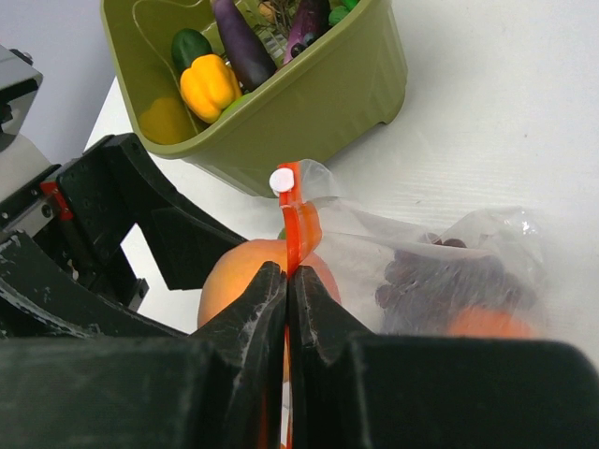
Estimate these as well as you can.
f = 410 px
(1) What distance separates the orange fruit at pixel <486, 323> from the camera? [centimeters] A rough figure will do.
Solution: About 33 centimeters.
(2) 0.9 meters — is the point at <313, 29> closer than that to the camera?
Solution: Yes.
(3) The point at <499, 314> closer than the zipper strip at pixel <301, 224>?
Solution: No.
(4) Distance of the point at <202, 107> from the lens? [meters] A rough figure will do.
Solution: Maybe 0.48 meters.
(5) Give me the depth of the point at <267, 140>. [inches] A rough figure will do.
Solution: It's about 15 inches away.
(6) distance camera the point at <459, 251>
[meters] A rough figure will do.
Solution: The point at <459, 251> sits about 0.35 meters away.
